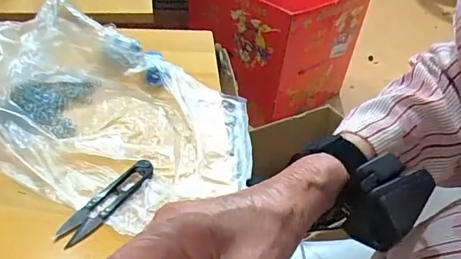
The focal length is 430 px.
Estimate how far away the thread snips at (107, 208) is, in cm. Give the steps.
Edge pixels: (56, 241), (149, 161)
Physical size ≈ 10.3 cm
Apparent size = √((149 - 56)² + (241 - 161)²) = 123 px
Distance = focal length · physical size / apparent size = 430 · 10.3 / 123 = 36.0 cm
